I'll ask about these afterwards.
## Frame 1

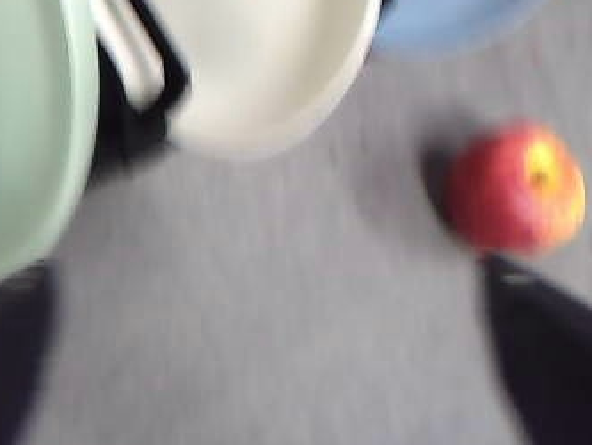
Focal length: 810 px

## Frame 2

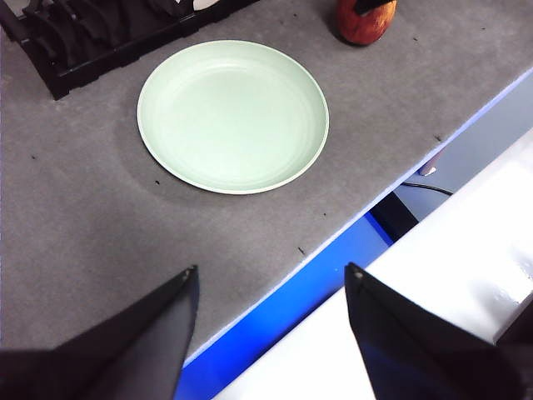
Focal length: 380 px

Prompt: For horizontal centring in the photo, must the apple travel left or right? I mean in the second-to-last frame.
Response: Left

